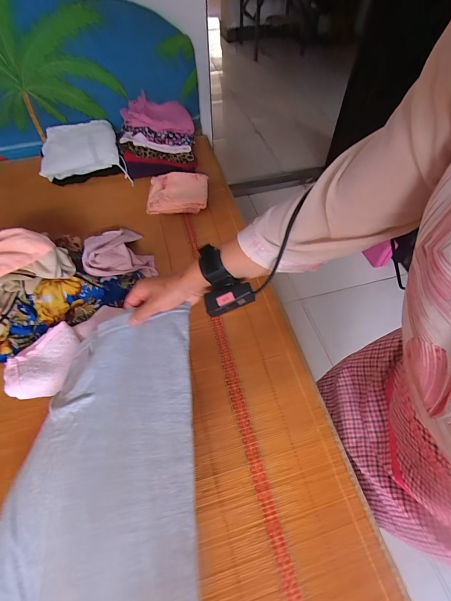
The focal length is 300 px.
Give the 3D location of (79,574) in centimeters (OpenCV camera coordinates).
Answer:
(-16.8, 31.5, 34.7)

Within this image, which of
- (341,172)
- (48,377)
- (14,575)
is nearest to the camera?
(341,172)

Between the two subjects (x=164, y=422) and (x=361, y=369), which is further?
(x=361, y=369)

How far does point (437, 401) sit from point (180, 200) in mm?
850

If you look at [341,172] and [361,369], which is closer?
[341,172]

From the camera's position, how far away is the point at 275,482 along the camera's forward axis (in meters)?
0.556

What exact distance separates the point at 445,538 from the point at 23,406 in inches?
30.06

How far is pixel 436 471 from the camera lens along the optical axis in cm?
34.7

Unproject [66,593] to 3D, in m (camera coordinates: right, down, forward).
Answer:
(-0.186, 0.343, 0.353)

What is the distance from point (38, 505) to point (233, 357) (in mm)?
417

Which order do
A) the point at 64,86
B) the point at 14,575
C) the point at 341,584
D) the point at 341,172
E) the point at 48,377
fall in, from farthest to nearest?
1. the point at 64,86
2. the point at 48,377
3. the point at 341,584
4. the point at 14,575
5. the point at 341,172

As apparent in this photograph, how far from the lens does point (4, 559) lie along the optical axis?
0.428m

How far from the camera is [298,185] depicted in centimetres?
202.0

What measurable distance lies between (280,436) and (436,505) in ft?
0.898

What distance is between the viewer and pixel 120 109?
1002 mm

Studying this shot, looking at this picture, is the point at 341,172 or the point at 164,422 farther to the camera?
the point at 164,422

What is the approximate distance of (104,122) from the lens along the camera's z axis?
1020mm

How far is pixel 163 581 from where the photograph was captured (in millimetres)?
311

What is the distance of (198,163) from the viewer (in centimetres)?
110.1

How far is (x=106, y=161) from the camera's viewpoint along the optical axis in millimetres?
1006

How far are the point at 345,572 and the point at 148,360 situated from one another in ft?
1.536

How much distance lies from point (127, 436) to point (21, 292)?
20.28 inches

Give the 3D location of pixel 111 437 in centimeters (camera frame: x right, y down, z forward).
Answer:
(-15.0, 18.0, 39.6)
